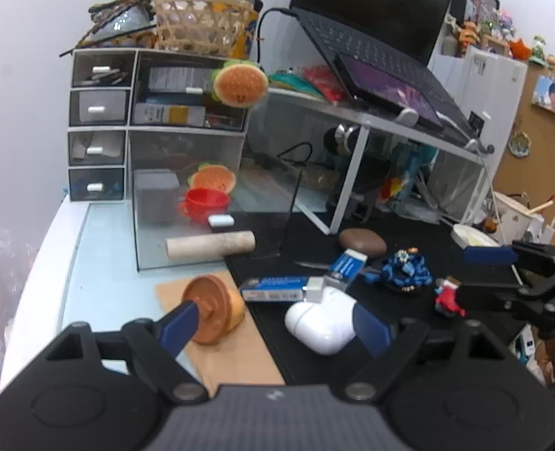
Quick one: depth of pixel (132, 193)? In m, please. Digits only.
0.190
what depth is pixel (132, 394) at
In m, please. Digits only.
0.052
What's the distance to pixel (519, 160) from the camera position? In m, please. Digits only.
0.586
